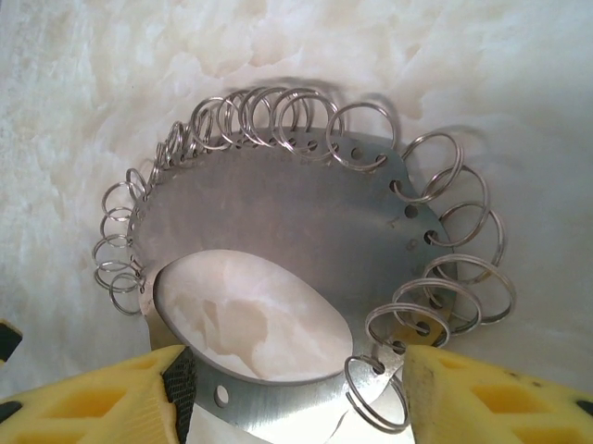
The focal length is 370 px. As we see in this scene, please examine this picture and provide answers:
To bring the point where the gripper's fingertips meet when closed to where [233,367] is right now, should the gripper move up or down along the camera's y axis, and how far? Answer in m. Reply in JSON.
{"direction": "down", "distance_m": 0.024}

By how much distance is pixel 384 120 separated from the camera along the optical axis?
122mm

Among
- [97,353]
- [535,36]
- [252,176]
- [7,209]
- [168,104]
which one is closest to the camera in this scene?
[535,36]

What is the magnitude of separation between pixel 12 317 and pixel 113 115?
21.5 centimetres

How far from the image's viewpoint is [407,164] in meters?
0.12

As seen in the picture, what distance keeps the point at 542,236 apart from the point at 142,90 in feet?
0.72

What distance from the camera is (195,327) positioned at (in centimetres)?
16.9

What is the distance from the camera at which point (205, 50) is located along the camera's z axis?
7.30 inches

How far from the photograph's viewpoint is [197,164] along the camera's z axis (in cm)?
17.9

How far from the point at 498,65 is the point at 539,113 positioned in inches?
0.73

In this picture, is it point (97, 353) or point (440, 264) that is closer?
point (440, 264)

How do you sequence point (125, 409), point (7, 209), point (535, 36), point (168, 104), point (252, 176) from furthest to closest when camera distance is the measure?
point (7, 209) → point (168, 104) → point (252, 176) → point (535, 36) → point (125, 409)

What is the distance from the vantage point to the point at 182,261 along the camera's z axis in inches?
7.06

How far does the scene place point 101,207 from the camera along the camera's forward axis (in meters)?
0.24

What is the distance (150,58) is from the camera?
0.22 meters

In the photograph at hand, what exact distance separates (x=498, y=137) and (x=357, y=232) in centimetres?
5.0

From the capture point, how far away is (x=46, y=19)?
341mm

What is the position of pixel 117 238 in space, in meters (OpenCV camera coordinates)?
(-0.109, 0.007, 0.220)

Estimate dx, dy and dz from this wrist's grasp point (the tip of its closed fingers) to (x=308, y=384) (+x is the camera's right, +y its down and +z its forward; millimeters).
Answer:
(3, 21, 36)

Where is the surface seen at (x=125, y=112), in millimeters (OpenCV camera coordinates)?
(-109, -72, 230)

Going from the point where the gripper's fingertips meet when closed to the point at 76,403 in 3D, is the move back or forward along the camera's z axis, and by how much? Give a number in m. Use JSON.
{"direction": "back", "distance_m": 0.025}

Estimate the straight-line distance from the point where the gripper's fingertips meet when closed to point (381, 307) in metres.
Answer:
0.04

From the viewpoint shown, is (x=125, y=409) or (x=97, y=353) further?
(x=97, y=353)

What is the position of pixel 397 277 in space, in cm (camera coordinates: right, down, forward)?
(3.1, 1.6, 11.3)

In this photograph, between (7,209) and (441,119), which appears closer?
(441,119)

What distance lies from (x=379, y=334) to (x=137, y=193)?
0.532 ft

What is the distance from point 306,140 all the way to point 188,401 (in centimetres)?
9.7
